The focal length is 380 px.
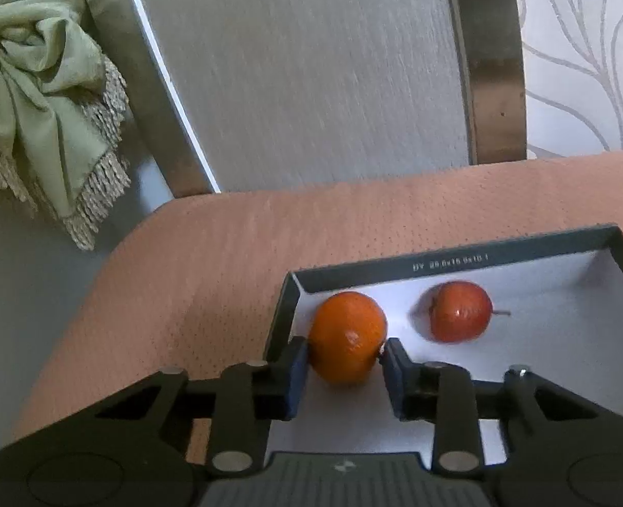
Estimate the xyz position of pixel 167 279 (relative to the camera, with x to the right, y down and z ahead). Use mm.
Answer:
(-121, 21, 305)

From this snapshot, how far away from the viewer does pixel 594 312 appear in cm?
15.4

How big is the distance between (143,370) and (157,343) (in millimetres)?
23

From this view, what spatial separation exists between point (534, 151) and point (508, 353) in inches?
12.79

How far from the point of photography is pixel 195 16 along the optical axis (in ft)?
0.994

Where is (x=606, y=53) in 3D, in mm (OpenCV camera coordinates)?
(314, -222, 281)

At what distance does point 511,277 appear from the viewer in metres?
0.171

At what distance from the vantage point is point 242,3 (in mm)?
291

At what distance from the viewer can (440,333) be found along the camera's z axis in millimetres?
172

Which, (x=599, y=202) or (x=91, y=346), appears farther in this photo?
(x=91, y=346)

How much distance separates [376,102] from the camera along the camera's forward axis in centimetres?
33.5

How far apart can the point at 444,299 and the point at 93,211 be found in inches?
14.31

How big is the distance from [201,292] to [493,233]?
0.689ft

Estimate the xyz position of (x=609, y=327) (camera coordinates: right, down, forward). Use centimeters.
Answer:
(14.5, 3.6, 14.4)

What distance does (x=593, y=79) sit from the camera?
1.004 feet

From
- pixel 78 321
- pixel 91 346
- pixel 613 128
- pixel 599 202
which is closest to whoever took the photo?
pixel 599 202

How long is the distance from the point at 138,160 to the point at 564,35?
1.653ft

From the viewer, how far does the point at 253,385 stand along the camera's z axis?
100mm

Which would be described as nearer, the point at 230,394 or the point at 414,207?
the point at 230,394

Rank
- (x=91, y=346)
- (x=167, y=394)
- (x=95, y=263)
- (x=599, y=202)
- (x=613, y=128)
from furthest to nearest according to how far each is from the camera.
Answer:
(x=95, y=263) > (x=613, y=128) > (x=91, y=346) > (x=599, y=202) > (x=167, y=394)

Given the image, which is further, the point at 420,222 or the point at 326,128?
the point at 326,128

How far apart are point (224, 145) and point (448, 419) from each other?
0.378 metres

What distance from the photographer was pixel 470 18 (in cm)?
25.8
